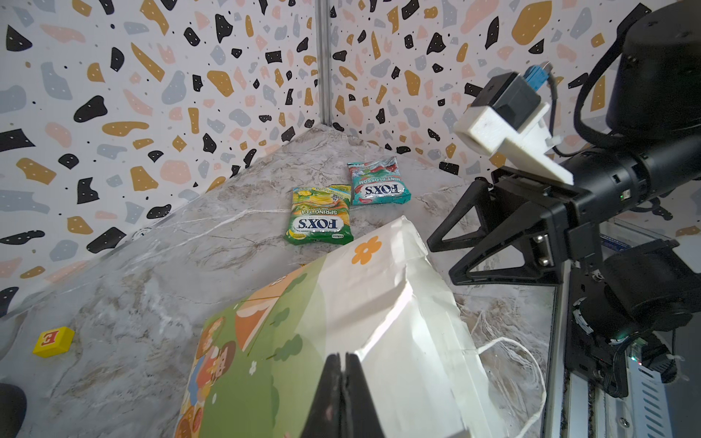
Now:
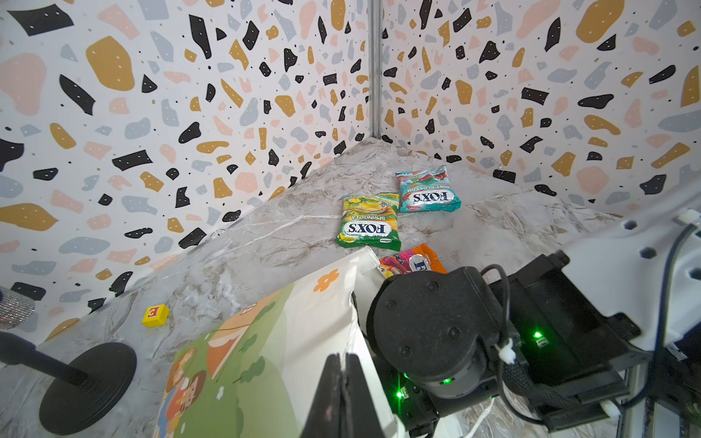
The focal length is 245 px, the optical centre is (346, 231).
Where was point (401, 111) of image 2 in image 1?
[352, 98]
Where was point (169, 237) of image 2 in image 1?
[71, 240]
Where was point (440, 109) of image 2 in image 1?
[390, 98]
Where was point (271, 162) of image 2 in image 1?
[206, 149]
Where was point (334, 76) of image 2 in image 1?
[278, 53]
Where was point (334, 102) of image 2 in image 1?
[280, 83]
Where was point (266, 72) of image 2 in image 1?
[194, 41]
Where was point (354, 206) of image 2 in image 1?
[304, 199]
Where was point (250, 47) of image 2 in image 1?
[169, 7]
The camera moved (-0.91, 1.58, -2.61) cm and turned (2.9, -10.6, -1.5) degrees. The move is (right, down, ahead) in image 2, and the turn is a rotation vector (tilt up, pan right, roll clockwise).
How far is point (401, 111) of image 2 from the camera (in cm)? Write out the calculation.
Same point in image 1: (352, 98)
Lens distortion: small, but non-square pixels can throw off triangulation
Estimated depth: about 79.7 cm
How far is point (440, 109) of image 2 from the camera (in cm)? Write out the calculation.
Same point in image 1: (390, 98)
Lens distortion: small, but non-square pixels can throw off triangulation
Estimated depth: about 71.4 cm
